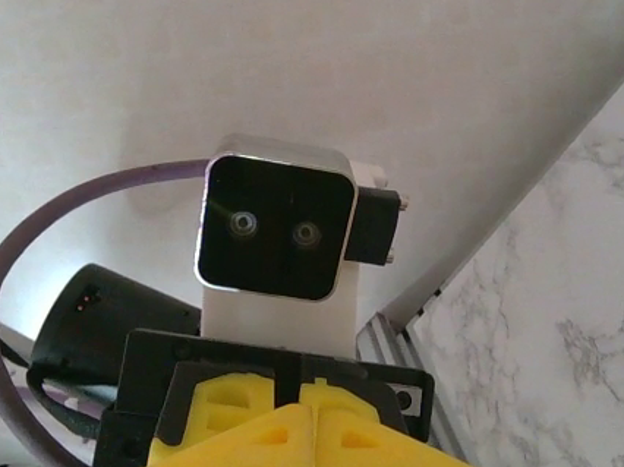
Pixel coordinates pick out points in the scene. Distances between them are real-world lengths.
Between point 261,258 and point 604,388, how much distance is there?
0.306m

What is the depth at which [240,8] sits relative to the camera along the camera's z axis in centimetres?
55.2

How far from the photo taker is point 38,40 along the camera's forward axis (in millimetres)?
543

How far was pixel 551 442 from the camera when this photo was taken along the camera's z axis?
0.386 meters

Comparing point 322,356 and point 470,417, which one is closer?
point 322,356

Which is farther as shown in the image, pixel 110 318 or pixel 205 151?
pixel 205 151

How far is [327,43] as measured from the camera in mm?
574

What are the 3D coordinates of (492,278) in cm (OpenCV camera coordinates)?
(17.0, 4.2, 54.2)

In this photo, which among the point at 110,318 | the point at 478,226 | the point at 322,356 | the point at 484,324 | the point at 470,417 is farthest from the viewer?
the point at 478,226

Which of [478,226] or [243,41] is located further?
[478,226]

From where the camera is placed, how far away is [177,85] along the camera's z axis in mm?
574

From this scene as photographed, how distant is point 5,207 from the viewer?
608 millimetres

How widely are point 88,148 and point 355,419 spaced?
0.569 meters

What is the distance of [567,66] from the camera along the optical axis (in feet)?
1.994

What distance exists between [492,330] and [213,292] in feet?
1.256

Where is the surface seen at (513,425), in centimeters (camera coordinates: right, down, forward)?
(14.7, 13.9, 42.2)

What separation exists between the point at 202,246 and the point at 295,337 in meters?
0.041

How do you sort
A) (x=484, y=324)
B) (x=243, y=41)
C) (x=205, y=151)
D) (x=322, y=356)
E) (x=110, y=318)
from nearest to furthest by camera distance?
1. (x=322, y=356)
2. (x=110, y=318)
3. (x=484, y=324)
4. (x=243, y=41)
5. (x=205, y=151)

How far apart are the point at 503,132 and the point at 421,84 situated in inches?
4.29

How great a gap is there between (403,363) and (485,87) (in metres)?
0.305

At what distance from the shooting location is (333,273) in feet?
0.551

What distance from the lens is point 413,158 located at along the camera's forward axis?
62.9cm

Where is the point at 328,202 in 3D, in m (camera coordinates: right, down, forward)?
(0.005, -0.009, 0.160)
